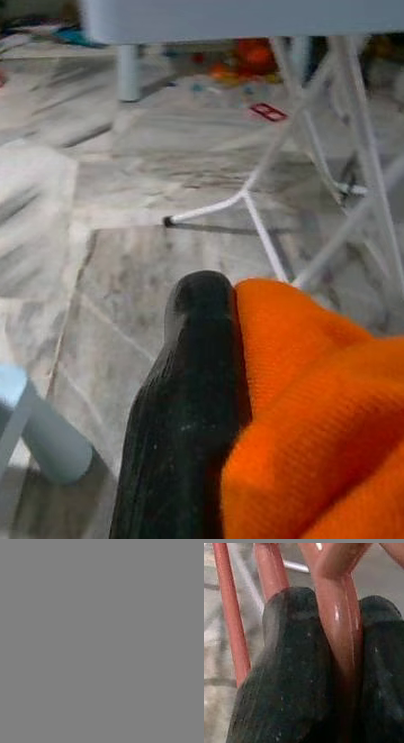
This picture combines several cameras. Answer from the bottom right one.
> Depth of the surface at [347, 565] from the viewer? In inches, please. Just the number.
3
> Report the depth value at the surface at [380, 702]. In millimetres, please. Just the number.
62
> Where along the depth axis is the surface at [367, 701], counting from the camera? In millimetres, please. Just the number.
66
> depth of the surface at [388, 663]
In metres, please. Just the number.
0.06
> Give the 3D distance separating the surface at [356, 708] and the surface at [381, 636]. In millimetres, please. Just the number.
14
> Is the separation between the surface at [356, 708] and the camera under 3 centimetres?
No
